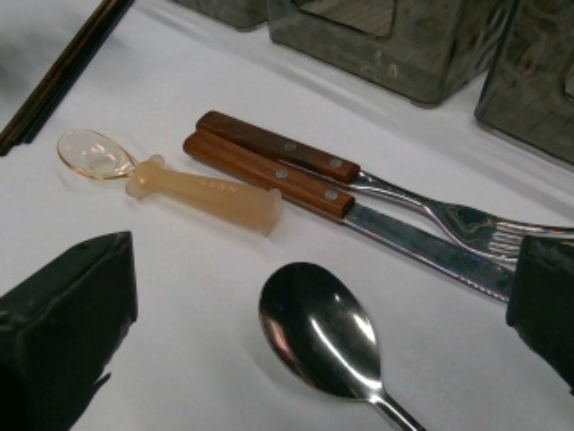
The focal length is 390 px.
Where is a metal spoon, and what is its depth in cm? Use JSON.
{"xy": [318, 327], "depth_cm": 13.0}
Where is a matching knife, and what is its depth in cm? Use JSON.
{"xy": [287, 184], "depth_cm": 18.3}
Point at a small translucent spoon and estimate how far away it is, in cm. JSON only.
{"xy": [189, 189], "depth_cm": 18.6}
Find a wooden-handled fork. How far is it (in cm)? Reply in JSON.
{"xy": [332, 166], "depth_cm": 18.7}
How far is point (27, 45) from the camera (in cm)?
33.9
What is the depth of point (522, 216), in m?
0.17
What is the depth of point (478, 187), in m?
0.18
